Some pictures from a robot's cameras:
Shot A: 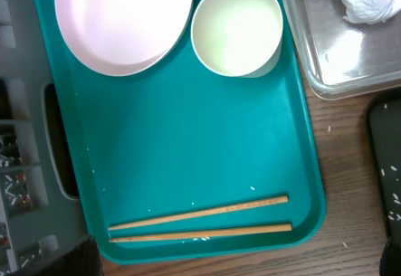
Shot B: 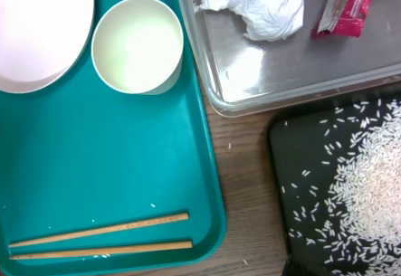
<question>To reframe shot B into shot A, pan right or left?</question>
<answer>left</answer>
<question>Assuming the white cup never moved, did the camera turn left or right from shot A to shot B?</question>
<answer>right</answer>
